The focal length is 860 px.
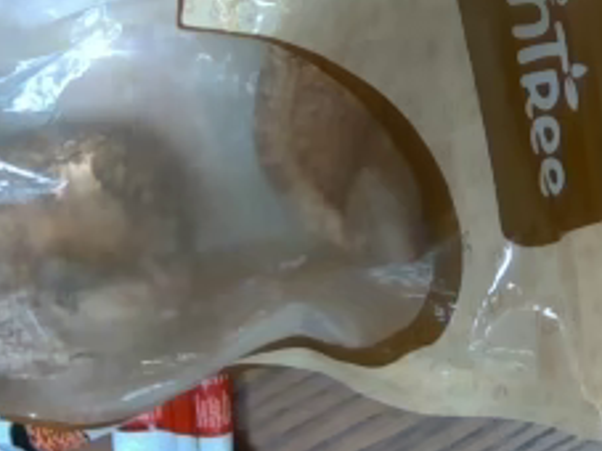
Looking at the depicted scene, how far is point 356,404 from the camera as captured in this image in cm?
21.0

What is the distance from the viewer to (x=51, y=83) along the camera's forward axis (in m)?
0.165

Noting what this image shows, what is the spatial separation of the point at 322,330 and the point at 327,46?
0.055 meters

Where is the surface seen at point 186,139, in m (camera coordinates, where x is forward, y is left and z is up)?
(0.163, 0.020, 0.016)

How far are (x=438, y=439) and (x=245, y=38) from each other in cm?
11.2

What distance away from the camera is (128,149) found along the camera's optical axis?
164mm

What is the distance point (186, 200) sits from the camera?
0.538 ft

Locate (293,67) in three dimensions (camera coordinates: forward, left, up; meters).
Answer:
(0.153, 0.001, 0.028)

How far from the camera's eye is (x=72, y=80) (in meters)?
0.164

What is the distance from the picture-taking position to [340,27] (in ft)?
0.487

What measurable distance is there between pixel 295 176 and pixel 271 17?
0.029m

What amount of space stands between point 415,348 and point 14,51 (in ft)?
0.304

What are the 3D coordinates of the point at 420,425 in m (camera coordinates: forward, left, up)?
(0.211, -0.030, -0.049)

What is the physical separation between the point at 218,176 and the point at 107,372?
0.144 ft

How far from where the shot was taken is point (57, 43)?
0.164 m

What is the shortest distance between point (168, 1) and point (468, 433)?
0.124 meters

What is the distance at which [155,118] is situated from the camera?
0.535ft

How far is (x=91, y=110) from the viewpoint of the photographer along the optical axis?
0.540 ft
